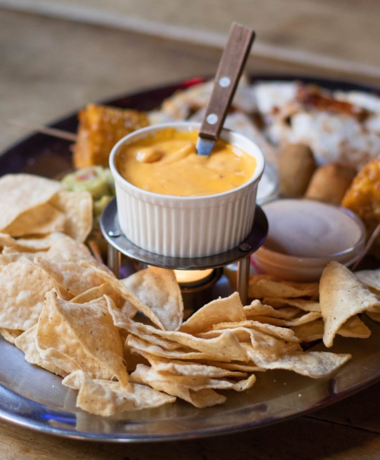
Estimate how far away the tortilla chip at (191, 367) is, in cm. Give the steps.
Edges: (139, 354), (245, 375)
True size parallel to the image plane ≈ 5.7 cm
Size in the image = √((245 - 139)² + (375 - 354)²) = 108 px
Focal length ≈ 830 px
Distance = focal length × true size / size in the image = 830 × 5.7 / 108 = 43.8 cm
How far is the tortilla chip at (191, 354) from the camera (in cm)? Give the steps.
Edges: (125, 341), (247, 362)
True size parallel to the image plane ≈ 6.6 cm
Size in the image = √((247 - 125)² + (362 - 341)²) = 124 px
Distance = focal length × true size / size in the image = 830 × 6.6 / 124 = 44.2 cm
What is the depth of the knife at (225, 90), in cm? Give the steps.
Edges: (244, 27), (200, 155)
True size parallel to the image plane ≈ 8.3 cm
Size in the image = √((244 - 200)² + (155 - 27)²) = 135 px
Distance = focal length × true size / size in the image = 830 × 8.3 / 135 = 51.0 cm
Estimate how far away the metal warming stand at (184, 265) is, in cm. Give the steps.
Edges: (101, 215), (259, 248)
True size parallel to the image plane ≈ 9.7 cm
Size in the image = √((259 - 101)² + (248 - 215)²) = 161 px
Distance = focal length × true size / size in the image = 830 × 9.7 / 161 = 50.0 cm
